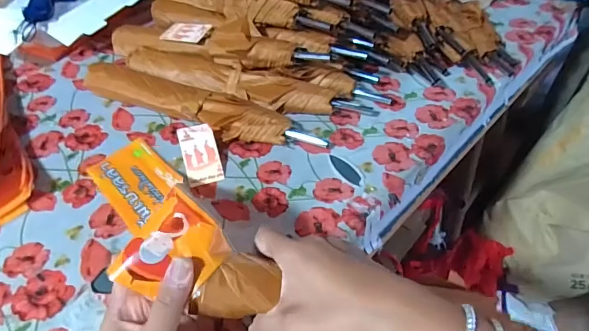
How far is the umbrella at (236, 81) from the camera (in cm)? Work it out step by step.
Opposite edges: (129, 54), (373, 114)
Physical size ~ 34.0 cm
Size in the image = sqrt((373 - 129)**2 + (114 - 54)**2) = 251 px
Focal length ~ 410 px
Depth = focal length * physical size / size in the image = 410 * 34.0 / 251 = 55.5 cm
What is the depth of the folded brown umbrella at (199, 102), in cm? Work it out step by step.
Opposite edges: (86, 74), (284, 136)
Physical size ~ 26.8 cm
Size in the image = sqrt((284 - 86)**2 + (136 - 74)**2) = 207 px
Depth = focal length * physical size / size in the image = 410 * 26.8 / 207 = 53.1 cm
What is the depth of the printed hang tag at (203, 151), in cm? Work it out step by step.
Opposite edges: (193, 125), (207, 184)
Physical size ~ 7.1 cm
Size in the image = sqrt((207 - 193)**2 + (184 - 125)**2) = 61 px
Depth = focal length * physical size / size in the image = 410 * 7.1 / 61 = 47.7 cm
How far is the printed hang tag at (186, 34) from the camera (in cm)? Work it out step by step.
Opposite edges: (159, 38), (212, 26)
Physical size ~ 7.7 cm
Size in the image = sqrt((212 - 159)**2 + (38 - 26)**2) = 54 px
Depth = focal length * physical size / size in the image = 410 * 7.7 / 54 = 58.5 cm
